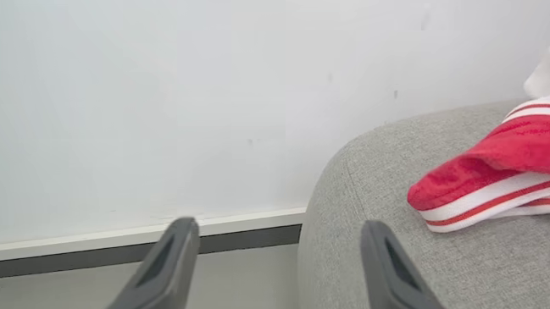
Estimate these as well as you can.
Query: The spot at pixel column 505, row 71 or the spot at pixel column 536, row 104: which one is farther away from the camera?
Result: spot at pixel column 505, row 71
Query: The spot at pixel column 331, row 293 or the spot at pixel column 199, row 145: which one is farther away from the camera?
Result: spot at pixel column 199, row 145
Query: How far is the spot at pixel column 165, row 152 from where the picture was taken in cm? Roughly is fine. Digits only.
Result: 57
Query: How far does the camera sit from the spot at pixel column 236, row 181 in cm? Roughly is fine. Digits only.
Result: 61
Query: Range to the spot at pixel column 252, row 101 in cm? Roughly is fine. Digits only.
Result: 54
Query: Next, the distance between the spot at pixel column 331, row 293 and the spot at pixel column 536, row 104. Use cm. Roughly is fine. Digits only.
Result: 16
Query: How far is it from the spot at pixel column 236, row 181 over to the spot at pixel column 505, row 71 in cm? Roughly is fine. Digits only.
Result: 41
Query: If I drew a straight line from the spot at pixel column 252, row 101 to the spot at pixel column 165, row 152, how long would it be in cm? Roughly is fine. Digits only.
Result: 14
